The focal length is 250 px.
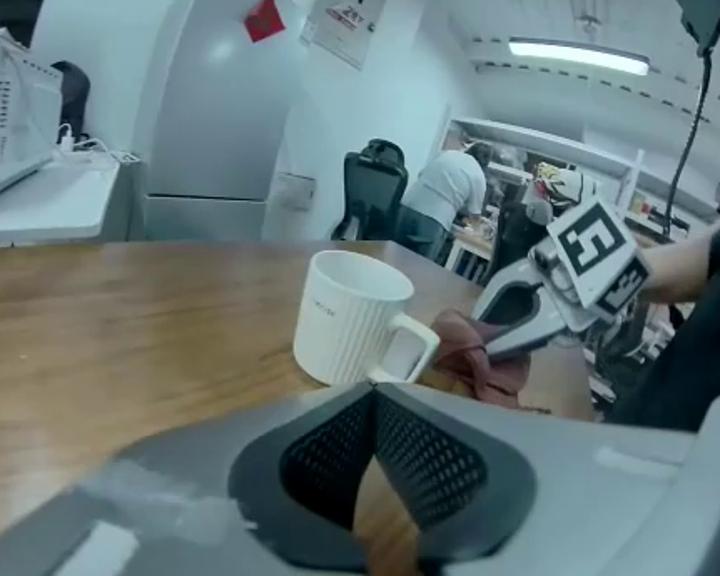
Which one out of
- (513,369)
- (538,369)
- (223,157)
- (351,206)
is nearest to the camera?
(513,369)

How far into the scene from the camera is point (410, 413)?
9.1cm

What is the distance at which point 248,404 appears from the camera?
176 mm

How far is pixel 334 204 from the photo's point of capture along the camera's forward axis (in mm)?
1753

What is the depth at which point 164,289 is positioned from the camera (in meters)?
0.249

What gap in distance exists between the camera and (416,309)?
0.418 m

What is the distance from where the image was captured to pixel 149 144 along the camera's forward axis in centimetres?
61.3

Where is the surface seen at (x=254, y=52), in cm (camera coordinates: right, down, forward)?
(-38.7, -83.3, 63.8)

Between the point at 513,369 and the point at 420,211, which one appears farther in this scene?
the point at 420,211

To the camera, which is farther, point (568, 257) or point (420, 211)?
point (420, 211)

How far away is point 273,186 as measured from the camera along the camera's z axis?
137.4cm

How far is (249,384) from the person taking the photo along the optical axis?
0.192m

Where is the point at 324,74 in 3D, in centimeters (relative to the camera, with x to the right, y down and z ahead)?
(-21.0, -123.4, 115.4)

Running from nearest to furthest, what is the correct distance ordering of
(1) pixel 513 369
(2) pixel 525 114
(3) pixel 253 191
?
(1) pixel 513 369, (3) pixel 253 191, (2) pixel 525 114

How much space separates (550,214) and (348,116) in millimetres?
1333

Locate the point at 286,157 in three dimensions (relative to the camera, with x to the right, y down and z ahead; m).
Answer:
(-0.436, -0.755, 1.325)

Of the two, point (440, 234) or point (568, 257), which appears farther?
point (440, 234)

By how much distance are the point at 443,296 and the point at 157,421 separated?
0.494 metres

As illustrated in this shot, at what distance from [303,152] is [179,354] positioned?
1489 millimetres

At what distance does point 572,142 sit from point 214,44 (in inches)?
104.83

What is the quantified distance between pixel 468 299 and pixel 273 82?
1.034m

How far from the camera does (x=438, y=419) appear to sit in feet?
0.265

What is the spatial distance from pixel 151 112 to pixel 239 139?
0.342 metres
